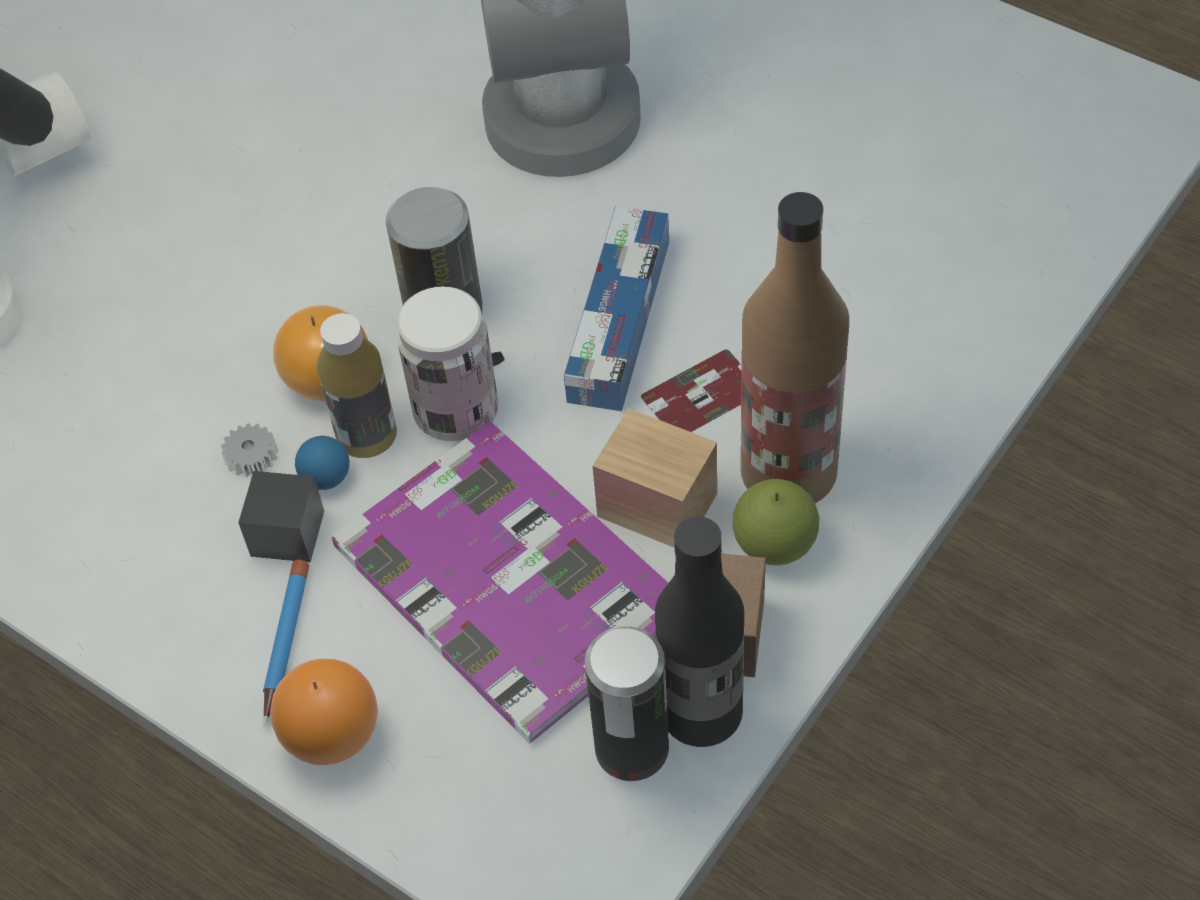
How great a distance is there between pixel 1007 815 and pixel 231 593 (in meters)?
1.168

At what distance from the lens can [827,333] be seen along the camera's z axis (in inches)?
54.21

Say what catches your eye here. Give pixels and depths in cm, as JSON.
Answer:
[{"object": "bottle", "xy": [701, 639], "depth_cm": 130.0}, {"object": "jar", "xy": [447, 363], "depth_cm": 150.4}]

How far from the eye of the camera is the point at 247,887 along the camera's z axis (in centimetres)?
233.4

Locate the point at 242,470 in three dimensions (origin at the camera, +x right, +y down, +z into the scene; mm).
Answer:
(-283, 16, 1569)

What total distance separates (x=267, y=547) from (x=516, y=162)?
0.440m

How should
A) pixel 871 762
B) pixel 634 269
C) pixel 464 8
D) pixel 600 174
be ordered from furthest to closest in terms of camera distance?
1. pixel 871 762
2. pixel 464 8
3. pixel 600 174
4. pixel 634 269

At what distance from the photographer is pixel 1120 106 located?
1.764 m

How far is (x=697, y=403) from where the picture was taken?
1595 mm

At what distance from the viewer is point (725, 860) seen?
2.323m

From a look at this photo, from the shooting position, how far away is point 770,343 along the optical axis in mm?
1381

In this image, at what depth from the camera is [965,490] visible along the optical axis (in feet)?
5.035

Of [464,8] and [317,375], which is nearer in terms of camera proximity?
[317,375]

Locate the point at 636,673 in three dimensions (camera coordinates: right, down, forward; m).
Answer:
(0.024, 0.147, 1.303)

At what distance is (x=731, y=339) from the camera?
163.3cm

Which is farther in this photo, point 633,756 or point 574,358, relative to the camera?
point 574,358

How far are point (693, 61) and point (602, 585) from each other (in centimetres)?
57.8

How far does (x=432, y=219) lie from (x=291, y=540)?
277 mm
